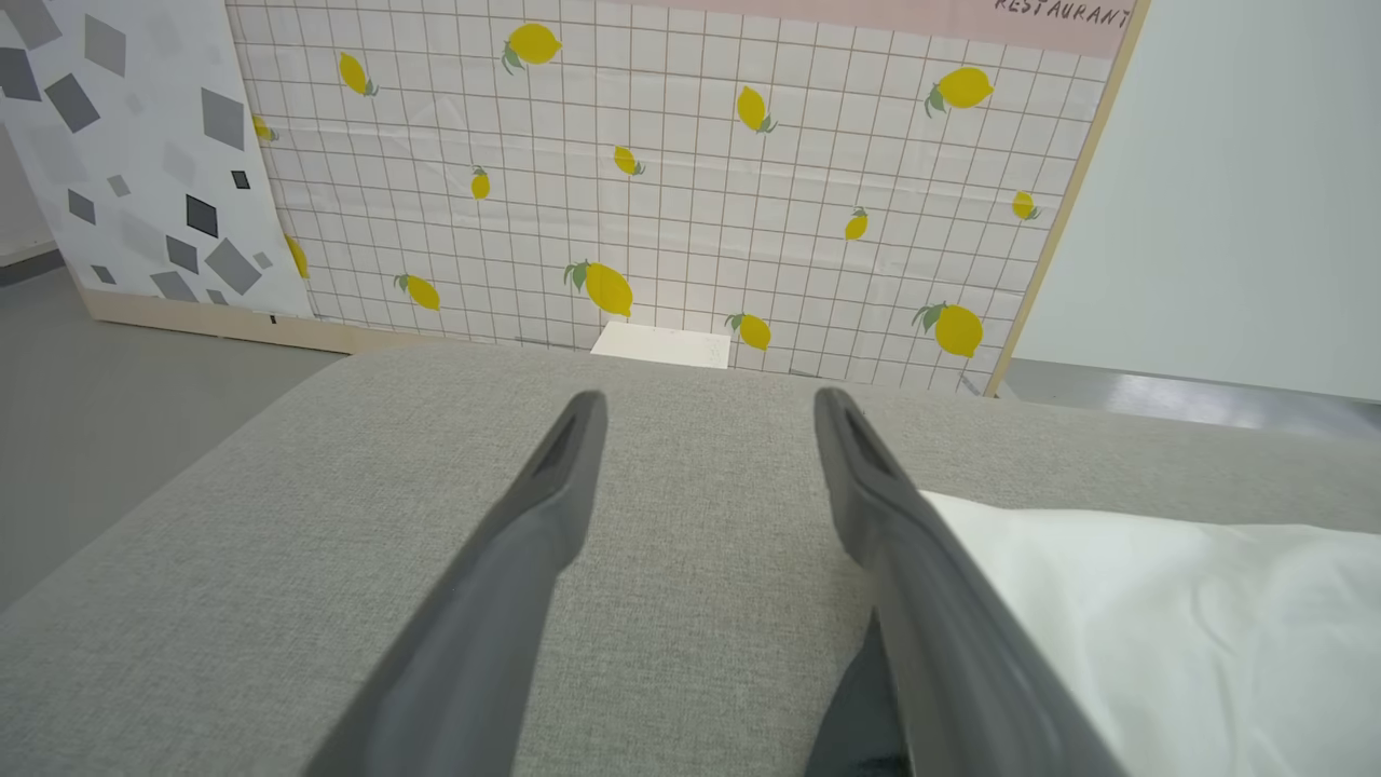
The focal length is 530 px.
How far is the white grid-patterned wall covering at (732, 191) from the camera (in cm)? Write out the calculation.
Actual size ≈ 119.2 cm
Edges: (264, 141), (1050, 225)
Size in pixels = √((1050 − 264)² + (225 − 141)²) = 790 px
Depth = focal length × actual size / size in pixels = 530 × 119.2 / 790 = 80.0 cm
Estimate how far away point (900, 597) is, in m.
0.070
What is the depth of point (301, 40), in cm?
73.1
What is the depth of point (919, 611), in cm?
6.6
